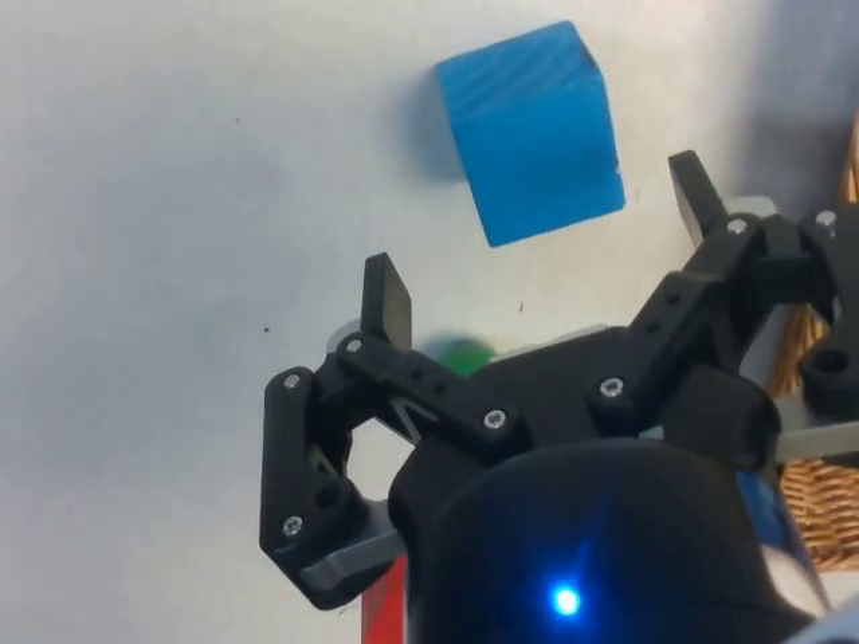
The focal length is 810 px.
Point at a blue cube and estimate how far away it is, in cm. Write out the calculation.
Location: (532, 132)
Endpoints: (506, 41), (567, 226)
Apparent size = sqrt((567 - 506)^2 + (226 - 41)^2) = 195 px
True size: about 6.7 cm
Depth = focal length * true size / apparent size = 810 * 6.7 / 195 = 27.8 cm
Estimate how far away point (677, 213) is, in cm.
33.9
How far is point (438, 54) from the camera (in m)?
0.290
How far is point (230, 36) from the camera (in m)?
0.282
